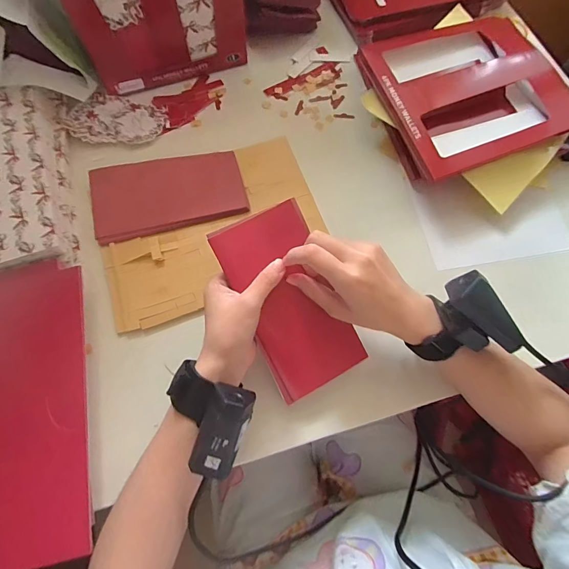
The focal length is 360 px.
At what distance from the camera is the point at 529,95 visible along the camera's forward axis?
16.91 inches

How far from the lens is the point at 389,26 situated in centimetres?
51.8

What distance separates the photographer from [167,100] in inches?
19.43

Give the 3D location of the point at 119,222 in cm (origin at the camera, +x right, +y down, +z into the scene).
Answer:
(-19.4, -7.3, 42.0)

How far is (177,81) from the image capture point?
0.504m

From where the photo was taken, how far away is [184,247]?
0.417m

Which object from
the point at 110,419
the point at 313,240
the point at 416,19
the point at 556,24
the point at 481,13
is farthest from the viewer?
the point at 556,24

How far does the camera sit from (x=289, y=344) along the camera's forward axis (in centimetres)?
34.3

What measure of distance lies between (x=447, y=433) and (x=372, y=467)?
25.3 cm

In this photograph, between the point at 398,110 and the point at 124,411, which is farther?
the point at 398,110

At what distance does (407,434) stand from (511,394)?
0.613ft

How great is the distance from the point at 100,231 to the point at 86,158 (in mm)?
108

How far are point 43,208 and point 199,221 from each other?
0.164 m

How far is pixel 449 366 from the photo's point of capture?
0.344m

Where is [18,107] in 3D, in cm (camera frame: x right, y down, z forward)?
(-32.1, -21.4, 43.0)

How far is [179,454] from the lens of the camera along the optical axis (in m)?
0.301

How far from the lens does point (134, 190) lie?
43.0 cm

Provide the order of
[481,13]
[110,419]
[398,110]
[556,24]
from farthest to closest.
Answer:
1. [556,24]
2. [481,13]
3. [398,110]
4. [110,419]

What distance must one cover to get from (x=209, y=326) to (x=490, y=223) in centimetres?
35.4

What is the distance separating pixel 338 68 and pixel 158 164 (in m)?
0.300

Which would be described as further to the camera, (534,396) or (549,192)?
(549,192)

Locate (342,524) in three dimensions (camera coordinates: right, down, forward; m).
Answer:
(0.065, 0.270, 0.400)
